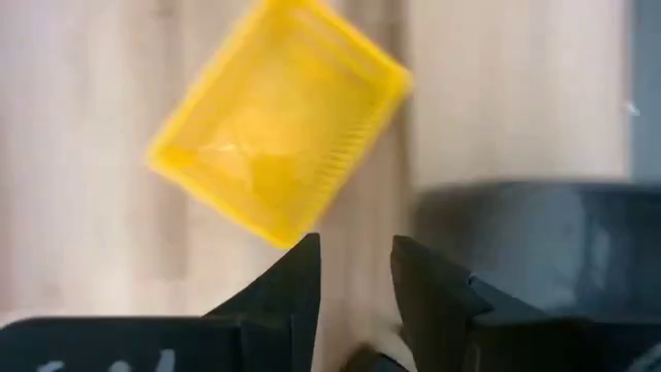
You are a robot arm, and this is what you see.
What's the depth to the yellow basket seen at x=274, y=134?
11.2 inches

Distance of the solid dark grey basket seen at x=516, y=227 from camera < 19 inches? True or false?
true

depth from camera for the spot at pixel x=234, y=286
11.4 inches

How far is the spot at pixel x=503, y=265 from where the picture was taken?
12.1 inches

